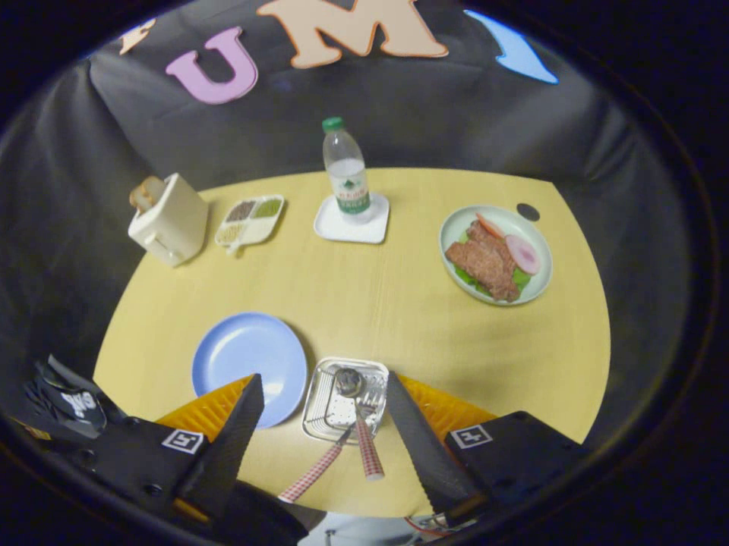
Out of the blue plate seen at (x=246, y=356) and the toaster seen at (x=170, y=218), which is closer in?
I'd say the blue plate.

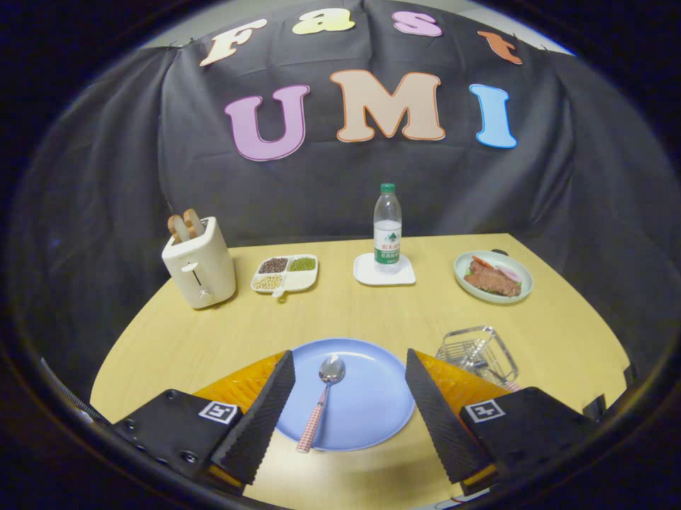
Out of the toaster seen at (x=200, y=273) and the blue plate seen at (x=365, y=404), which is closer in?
I'd say the blue plate.

